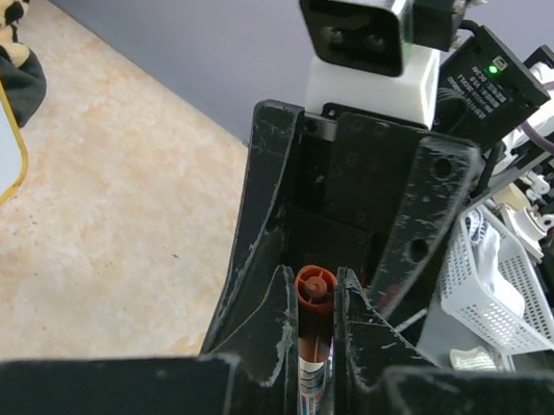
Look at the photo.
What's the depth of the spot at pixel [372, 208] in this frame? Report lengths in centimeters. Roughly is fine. 20
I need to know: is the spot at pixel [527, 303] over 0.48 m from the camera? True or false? true
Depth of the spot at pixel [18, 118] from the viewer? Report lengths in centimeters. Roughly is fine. 49
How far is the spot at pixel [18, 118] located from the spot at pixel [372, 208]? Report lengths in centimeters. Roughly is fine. 43
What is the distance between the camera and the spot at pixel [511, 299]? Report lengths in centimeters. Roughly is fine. 86
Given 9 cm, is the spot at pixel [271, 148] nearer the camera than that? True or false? false
